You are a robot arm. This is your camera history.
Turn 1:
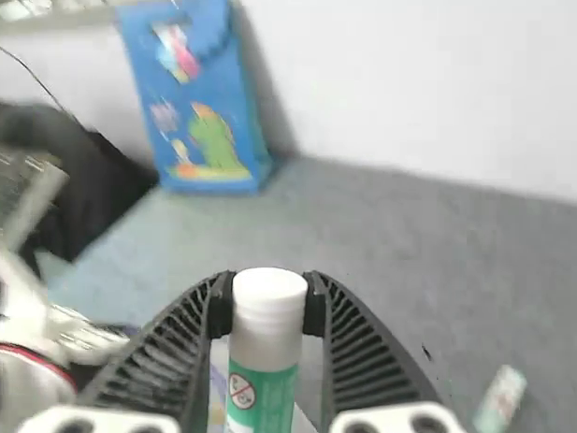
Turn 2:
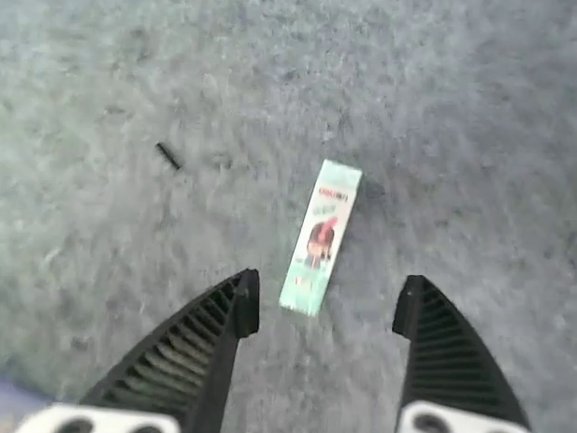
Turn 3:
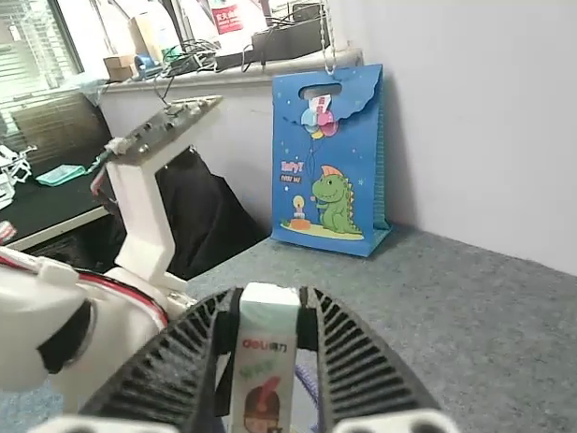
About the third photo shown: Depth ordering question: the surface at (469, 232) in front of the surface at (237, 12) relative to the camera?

yes

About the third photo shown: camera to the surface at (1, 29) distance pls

~1.800 m

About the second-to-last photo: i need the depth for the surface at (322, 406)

~0.192 m

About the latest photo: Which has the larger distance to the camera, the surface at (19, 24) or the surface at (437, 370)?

the surface at (19, 24)

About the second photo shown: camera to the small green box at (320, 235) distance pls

~0.169 m

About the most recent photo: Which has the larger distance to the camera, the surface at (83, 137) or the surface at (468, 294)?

the surface at (83, 137)

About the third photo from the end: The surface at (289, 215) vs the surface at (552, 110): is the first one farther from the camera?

yes

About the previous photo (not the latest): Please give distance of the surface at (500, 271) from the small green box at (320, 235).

~0.076 m

